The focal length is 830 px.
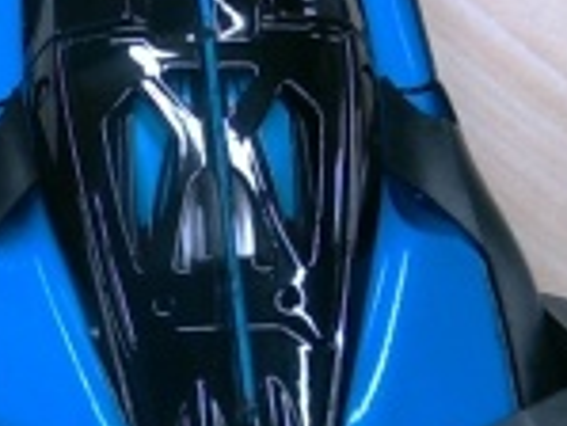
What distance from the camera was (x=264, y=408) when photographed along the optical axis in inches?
2.79

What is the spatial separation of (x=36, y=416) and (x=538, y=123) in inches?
4.03

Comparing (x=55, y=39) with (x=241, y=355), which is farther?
(x=55, y=39)

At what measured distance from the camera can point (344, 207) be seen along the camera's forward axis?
0.083m

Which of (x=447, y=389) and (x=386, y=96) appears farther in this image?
(x=386, y=96)

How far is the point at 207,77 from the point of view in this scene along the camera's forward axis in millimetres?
85

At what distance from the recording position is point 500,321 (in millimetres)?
77

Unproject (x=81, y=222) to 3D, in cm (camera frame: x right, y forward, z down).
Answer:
(-2.0, 8.1, 0.1)

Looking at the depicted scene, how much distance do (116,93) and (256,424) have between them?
37mm

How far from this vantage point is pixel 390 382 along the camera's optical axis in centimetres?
7.6

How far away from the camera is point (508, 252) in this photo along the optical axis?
83mm

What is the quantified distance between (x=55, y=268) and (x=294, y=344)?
0.025 metres

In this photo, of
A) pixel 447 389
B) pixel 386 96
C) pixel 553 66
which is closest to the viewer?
pixel 447 389

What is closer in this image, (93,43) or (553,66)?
(93,43)

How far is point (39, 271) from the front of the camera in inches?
3.12

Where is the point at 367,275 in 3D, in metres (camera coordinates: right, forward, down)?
(0.008, 0.080, 0.006)

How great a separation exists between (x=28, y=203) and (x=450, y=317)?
41 millimetres

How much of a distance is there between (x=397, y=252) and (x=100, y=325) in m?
0.029

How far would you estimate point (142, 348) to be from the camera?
7.4 centimetres

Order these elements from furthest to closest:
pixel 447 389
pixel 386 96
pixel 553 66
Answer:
pixel 553 66, pixel 386 96, pixel 447 389

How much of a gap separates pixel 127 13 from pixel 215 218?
3.1 centimetres

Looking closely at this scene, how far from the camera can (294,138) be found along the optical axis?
3.33 inches

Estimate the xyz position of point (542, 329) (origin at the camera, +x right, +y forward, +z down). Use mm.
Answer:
(23, 79, 11)
